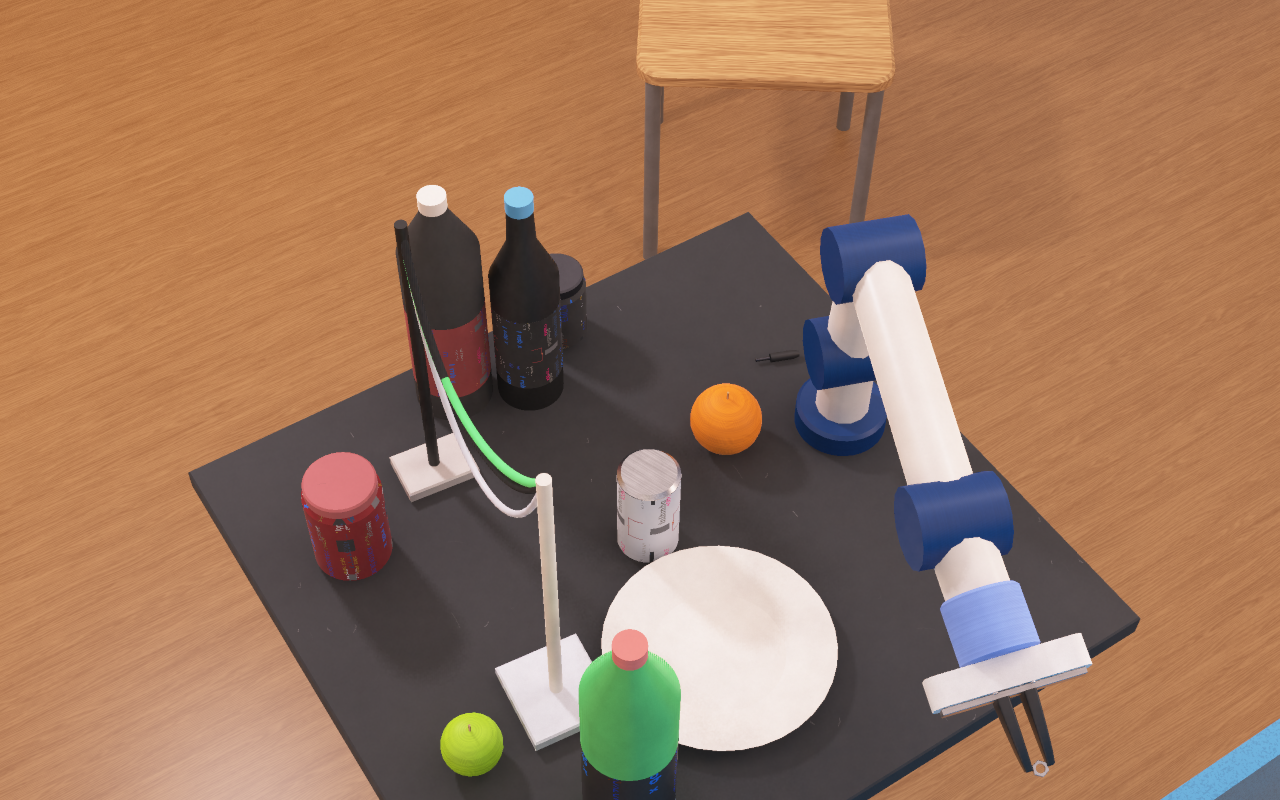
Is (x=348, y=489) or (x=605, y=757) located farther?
(x=348, y=489)

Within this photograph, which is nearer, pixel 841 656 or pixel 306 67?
pixel 841 656

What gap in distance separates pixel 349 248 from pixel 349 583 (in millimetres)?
1556

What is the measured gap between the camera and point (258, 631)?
8.983 ft

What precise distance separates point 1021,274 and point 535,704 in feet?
5.984

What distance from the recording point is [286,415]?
9.888 feet

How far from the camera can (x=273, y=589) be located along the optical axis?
1.805 metres

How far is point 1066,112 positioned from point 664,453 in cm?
205.8

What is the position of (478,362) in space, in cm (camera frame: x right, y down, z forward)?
(-17.8, -4.1, 189.5)

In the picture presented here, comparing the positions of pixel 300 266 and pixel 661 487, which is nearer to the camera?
pixel 661 487

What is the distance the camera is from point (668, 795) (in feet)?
5.134

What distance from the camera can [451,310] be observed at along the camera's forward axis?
5.929 ft

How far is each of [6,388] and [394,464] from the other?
4.722 ft

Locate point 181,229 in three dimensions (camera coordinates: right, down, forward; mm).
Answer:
(-880, -327, 3298)

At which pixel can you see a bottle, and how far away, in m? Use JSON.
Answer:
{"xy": [526, 311], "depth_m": 1.827}

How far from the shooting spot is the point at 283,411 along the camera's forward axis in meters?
3.020

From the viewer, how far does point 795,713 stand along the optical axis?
170.0cm

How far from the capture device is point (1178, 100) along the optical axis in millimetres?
3555
